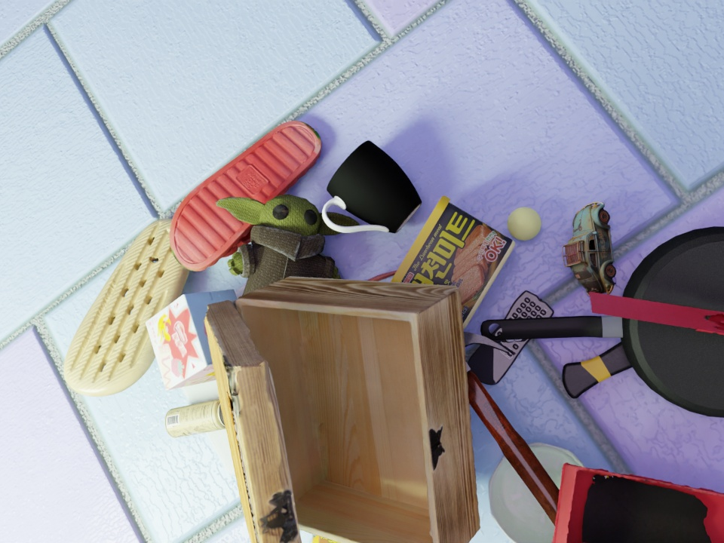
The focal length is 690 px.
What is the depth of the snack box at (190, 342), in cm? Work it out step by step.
Endpoints: (191, 293), (191, 383)
True span ~ 11.1 cm
Span in the image = 383 - 293 = 90 px
Depth = focal length * true span / span in the image = 690 * 11.1 / 90 = 85.1 cm
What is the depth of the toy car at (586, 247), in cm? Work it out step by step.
Endpoints: (589, 203), (600, 293)
True span ~ 10.4 cm
Span in the image = sqrt((600 - 589)**2 + (293 - 203)**2) = 91 px
Depth = focal length * true span / span in the image = 690 * 10.4 / 91 = 78.9 cm
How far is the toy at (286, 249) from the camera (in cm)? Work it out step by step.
Endpoints: (229, 268), (338, 268)
True span ~ 13.4 cm
Span in the image = 338 - 229 = 109 px
Depth = focal length * true span / span in the image = 690 * 13.4 / 109 = 84.8 cm
